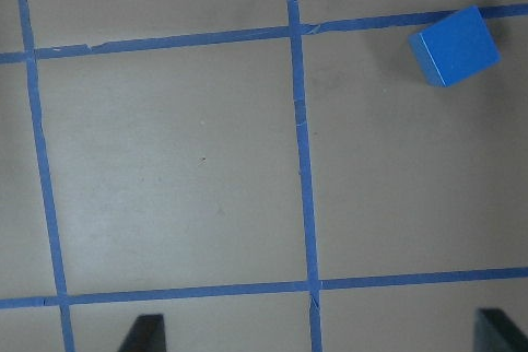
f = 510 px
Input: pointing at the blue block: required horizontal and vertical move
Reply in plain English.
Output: Jog 0.124 m to the right and 0.101 m up.
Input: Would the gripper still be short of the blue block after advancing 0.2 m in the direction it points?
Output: Yep.
